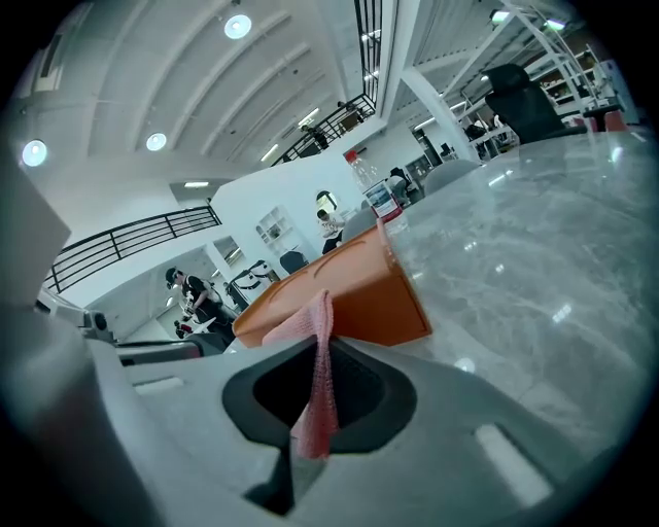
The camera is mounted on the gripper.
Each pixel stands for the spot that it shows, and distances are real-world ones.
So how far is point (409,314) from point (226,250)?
5.14 m
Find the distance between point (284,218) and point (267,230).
0.58 m
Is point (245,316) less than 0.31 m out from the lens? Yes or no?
yes
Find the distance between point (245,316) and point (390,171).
5.37 m
